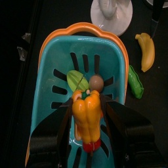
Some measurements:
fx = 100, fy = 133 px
How far does the point at (148, 139) lie from the point of view of this shot (inches)?
=> around 2.8 inches
I want to know how far the point at (54, 140) is from the camera. (in inches)
=> around 2.7 inches
Camera distance of the point at (142, 144) (inches)?
=> around 2.8 inches
How far is the point at (38, 148) from me, looking through this camera (inches)?
=> around 2.7 inches
